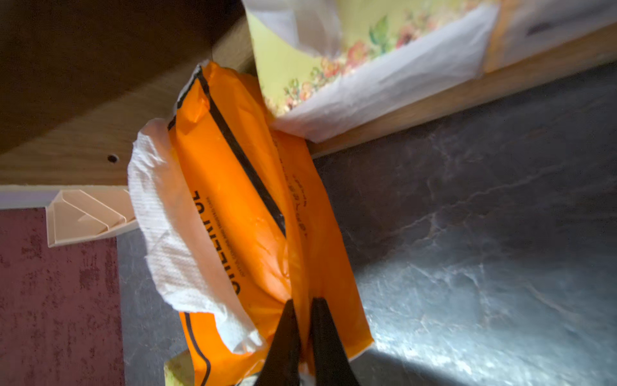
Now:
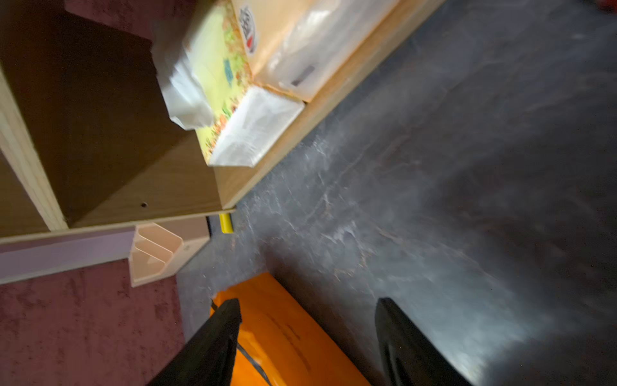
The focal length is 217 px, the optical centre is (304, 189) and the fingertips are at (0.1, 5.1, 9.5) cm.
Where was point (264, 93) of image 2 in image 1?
[486, 29]
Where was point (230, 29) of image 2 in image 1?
out of view
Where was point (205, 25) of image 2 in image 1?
out of view
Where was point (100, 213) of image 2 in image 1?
[25, 161]
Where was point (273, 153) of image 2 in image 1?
[360, 133]
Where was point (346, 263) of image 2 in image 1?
[449, 314]
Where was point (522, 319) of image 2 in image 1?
out of view
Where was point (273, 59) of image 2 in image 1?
out of view
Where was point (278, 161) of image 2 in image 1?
[354, 145]
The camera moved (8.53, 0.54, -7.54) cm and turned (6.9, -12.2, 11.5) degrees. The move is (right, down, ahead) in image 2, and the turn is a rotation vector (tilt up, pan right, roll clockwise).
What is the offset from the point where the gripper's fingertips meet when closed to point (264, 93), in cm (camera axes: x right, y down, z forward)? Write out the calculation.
Match in image 1: (486, 29)
Lens distortion: small
With the camera's turn undone = (486, 29) rotated by (-6.9, 12.2, -11.5) degrees = (516, -1)
Shift in x = 516 - 264 = 252 px
Pixels from centre = 516 - 304 = 212 px
Depth = (focal length × move right - pixels from centre × move ahead) / shift = (217 × 8.53 - 212 × (-7.54)) / 252 = (1851.01 - (-1598.48)) / 252 = 3449.49 / 252 = 13.7 cm
Right of the camera ≈ -2.5 cm
Down from the camera ≈ -5.6 cm
From the fingertips = (right, down, depth) - fingertips = (-2.5, -5.6, 13.7) - (0.1, 5.1, 9.5) = (-2.6, -10.7, 4.2) cm
Between the fingers? no
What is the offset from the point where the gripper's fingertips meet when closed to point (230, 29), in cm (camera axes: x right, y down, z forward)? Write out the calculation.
Match in image 1: out of view, so can't triangulate
Depth by eye ≈ 13.6 cm
Right of the camera ≈ -4.6 cm
Down from the camera ≈ -9.4 cm
From the fingertips = (right, down, depth) - fingertips = (-4.6, -9.4, 13.6) - (0.1, 5.1, 9.5) = (-4.7, -14.5, 4.1) cm
Between the fingers? no
